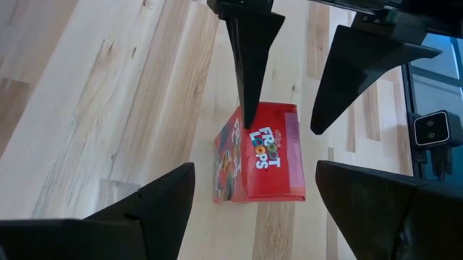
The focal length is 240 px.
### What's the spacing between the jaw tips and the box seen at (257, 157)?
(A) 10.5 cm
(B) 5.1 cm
(B) 5.1 cm

